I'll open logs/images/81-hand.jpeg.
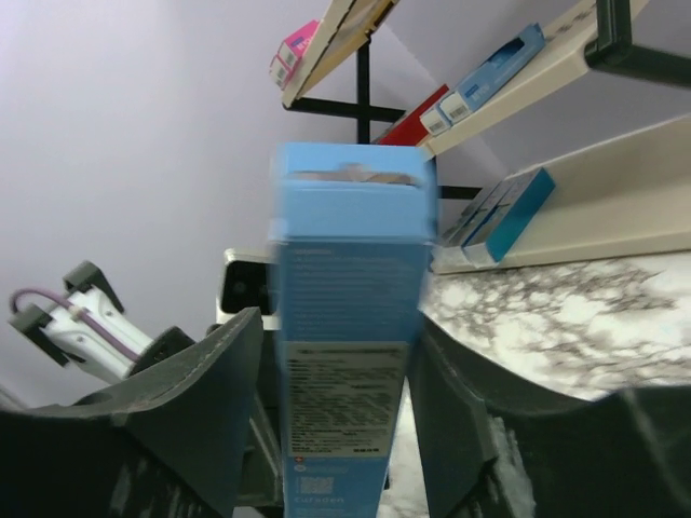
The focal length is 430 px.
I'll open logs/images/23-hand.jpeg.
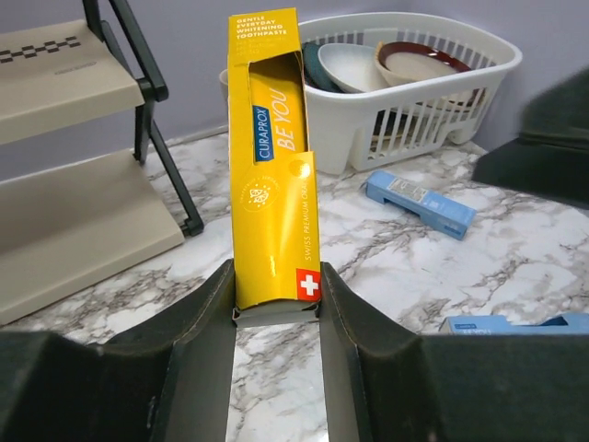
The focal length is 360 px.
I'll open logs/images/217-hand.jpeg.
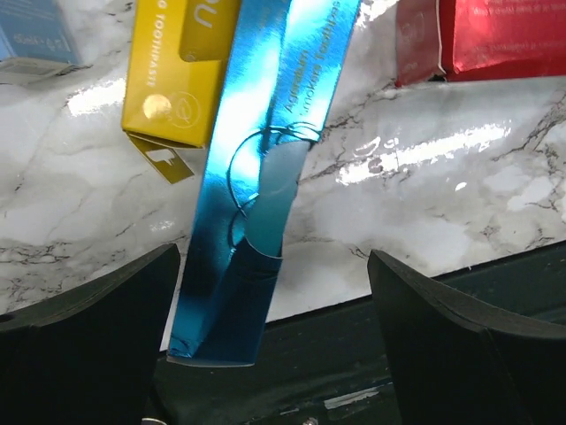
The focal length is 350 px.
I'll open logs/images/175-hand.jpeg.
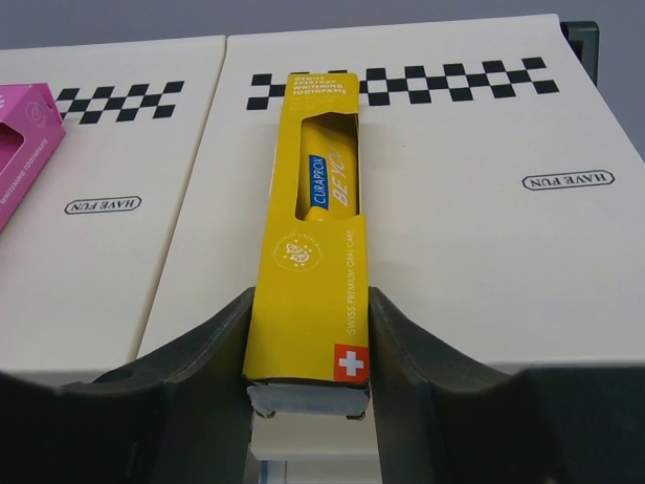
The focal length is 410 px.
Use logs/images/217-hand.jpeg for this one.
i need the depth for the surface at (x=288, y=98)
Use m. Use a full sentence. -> Relative to the camera, the surface at (x=288, y=98) sits at a depth of 0.12 m.
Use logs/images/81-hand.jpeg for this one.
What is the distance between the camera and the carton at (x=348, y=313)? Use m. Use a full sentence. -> Looking through the camera, the carton at (x=348, y=313) is about 0.11 m away.
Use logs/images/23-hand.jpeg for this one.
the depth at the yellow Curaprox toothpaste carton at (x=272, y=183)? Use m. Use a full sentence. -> The camera depth at the yellow Curaprox toothpaste carton at (x=272, y=183) is 0.14 m.
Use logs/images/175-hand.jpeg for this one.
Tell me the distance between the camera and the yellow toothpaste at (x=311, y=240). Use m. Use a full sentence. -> The yellow toothpaste at (x=311, y=240) has a depth from the camera of 0.14 m.
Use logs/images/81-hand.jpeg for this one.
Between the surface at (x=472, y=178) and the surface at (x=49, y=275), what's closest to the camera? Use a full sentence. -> In the depth comparison of the surface at (x=472, y=178) and the surface at (x=49, y=275), the closer one is the surface at (x=49, y=275).
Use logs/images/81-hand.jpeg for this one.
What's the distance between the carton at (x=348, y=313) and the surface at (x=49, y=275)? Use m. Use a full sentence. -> Measured point to point, the carton at (x=348, y=313) and the surface at (x=49, y=275) are 0.82 m apart.
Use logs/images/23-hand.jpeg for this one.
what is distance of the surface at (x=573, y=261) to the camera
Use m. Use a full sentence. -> The camera is separated from the surface at (x=573, y=261) by 0.49 m.
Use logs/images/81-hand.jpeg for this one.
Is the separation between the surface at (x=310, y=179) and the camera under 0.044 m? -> No
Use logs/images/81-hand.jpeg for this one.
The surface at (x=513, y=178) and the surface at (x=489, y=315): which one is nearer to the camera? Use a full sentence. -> Of the surface at (x=489, y=315) and the surface at (x=513, y=178), the one nearer the lens is the surface at (x=489, y=315).
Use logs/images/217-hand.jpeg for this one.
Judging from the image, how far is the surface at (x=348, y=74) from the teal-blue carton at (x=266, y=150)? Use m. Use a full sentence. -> Measured point to point, the surface at (x=348, y=74) and the teal-blue carton at (x=266, y=150) are 0.07 m apart.
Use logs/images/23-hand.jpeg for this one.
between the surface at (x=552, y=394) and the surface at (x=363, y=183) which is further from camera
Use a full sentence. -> For the surface at (x=552, y=394) versus the surface at (x=363, y=183), the deeper object is the surface at (x=363, y=183).
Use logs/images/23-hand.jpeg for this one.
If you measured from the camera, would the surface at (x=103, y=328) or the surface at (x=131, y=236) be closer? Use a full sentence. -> Of the surface at (x=103, y=328) and the surface at (x=131, y=236), the shallower in depth is the surface at (x=103, y=328).
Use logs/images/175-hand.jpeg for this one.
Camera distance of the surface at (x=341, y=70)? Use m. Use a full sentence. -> The camera is separated from the surface at (x=341, y=70) by 0.26 m.
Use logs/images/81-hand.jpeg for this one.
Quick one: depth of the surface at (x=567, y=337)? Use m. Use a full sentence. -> The estimated depth of the surface at (x=567, y=337) from the camera is 0.45 m.
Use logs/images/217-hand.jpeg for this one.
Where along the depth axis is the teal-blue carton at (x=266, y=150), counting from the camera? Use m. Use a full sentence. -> The teal-blue carton at (x=266, y=150) sits 0.13 m from the camera.
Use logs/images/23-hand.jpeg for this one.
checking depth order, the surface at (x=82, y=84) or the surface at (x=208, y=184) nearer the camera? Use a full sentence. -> Looking at the surface at (x=82, y=84) and the surface at (x=208, y=184), what sits nearer the lens is the surface at (x=82, y=84).
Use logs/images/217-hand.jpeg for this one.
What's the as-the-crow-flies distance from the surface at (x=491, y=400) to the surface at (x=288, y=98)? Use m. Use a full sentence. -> Going straight from the surface at (x=491, y=400) to the surface at (x=288, y=98) covers 0.10 m.
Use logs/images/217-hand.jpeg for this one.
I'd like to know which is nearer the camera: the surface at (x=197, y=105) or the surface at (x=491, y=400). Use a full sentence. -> In the comparison between the surface at (x=197, y=105) and the surface at (x=491, y=400), the closer to the camera is the surface at (x=491, y=400).
